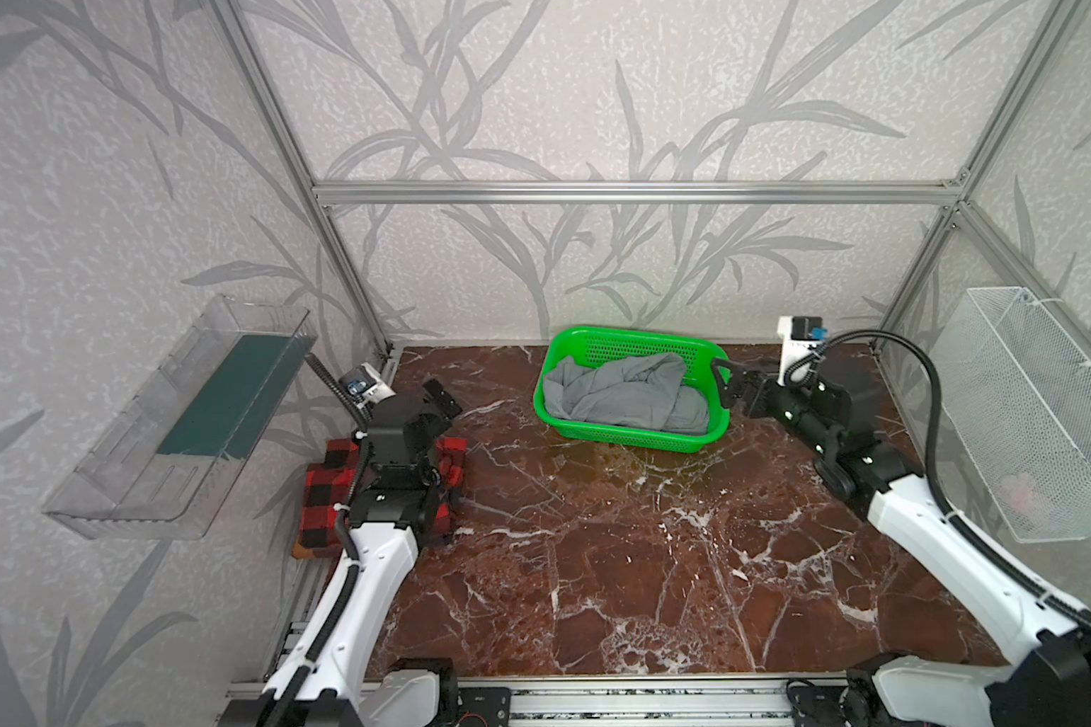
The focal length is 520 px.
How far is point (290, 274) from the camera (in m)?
0.947
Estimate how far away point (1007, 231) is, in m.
0.899
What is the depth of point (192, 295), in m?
0.723
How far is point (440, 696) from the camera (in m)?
0.657
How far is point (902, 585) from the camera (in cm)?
88.9
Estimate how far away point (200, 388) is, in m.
0.731
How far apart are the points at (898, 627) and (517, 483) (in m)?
0.700
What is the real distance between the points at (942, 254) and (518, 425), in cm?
93.6
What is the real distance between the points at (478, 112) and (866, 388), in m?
0.759
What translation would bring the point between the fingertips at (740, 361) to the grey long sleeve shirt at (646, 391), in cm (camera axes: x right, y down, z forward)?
-11.8, 4.7, 31.2
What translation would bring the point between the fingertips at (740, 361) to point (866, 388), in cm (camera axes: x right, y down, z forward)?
8.5, 4.1, -21.2
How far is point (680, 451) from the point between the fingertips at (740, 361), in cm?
31.1
